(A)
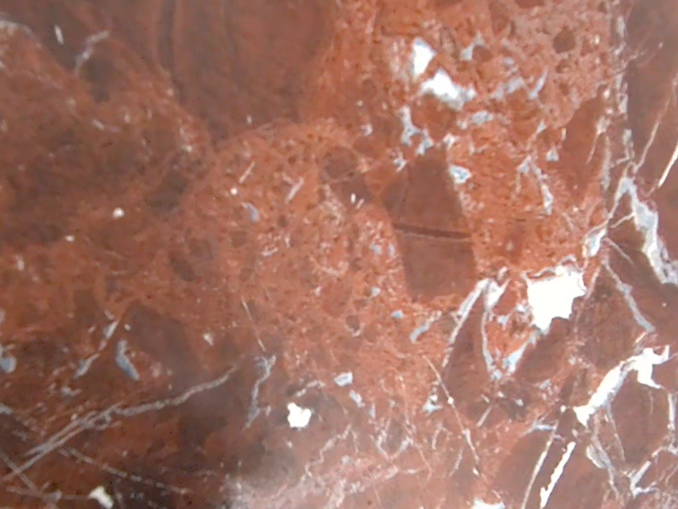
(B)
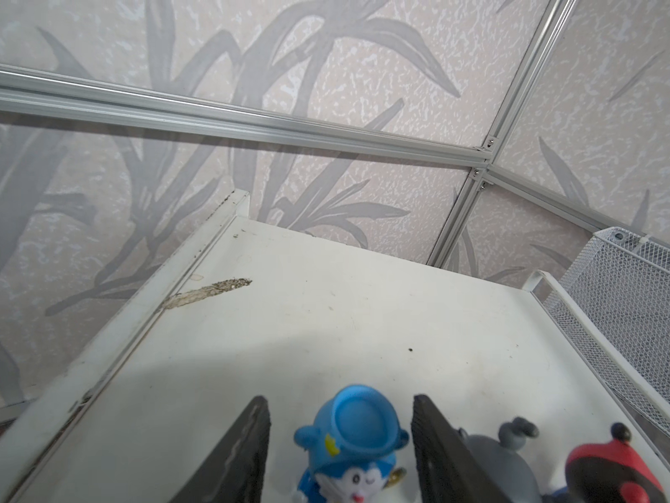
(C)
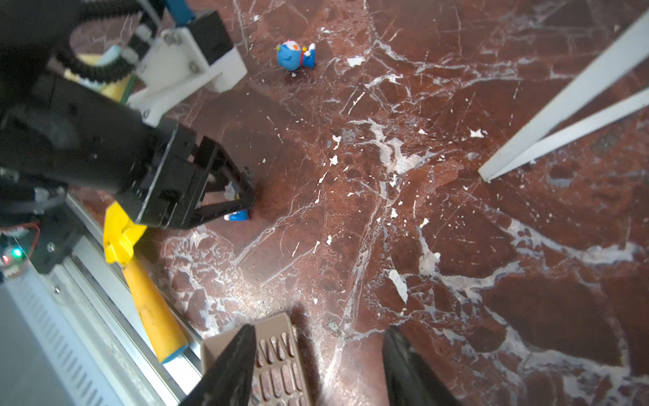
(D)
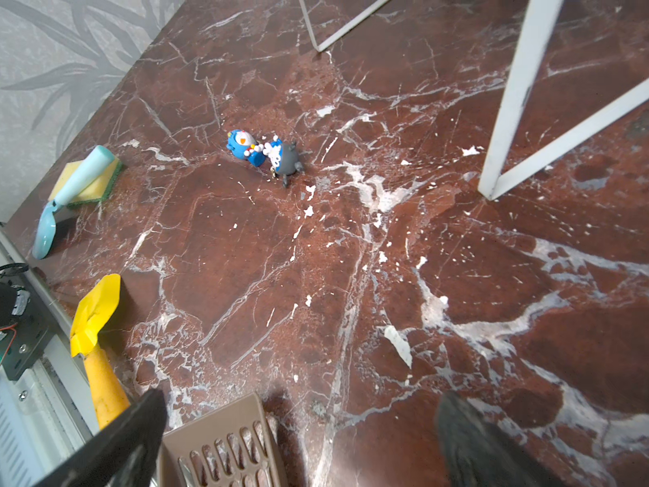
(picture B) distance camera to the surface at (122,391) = 11.9cm
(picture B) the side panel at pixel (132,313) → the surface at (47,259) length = 33.4cm
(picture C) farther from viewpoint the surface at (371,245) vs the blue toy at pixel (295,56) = the blue toy at pixel (295,56)
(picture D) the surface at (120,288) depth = 29.8cm
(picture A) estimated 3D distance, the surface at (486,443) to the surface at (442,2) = 9.9cm
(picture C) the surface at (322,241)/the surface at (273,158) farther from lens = the surface at (273,158)
